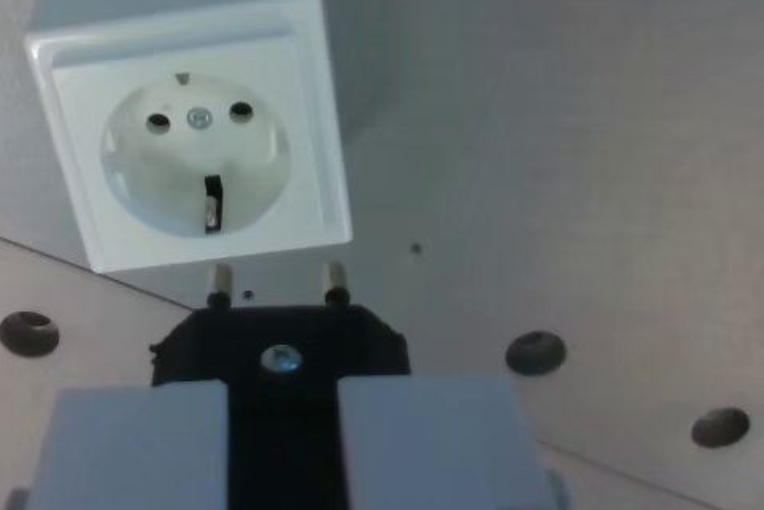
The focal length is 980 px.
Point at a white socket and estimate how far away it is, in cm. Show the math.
Position in the image: (180, 57)
Edges: (48, 118), (330, 81)
Span in the image = √((330 - 48)² + (118 - 81)²) = 284 px
Real span ≈ 5.8 cm
Depth = focal length × real span / span in the image = 980 × 5.8 / 284 = 20.0 cm
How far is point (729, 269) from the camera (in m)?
0.278
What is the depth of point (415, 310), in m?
0.285
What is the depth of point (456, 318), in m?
0.287
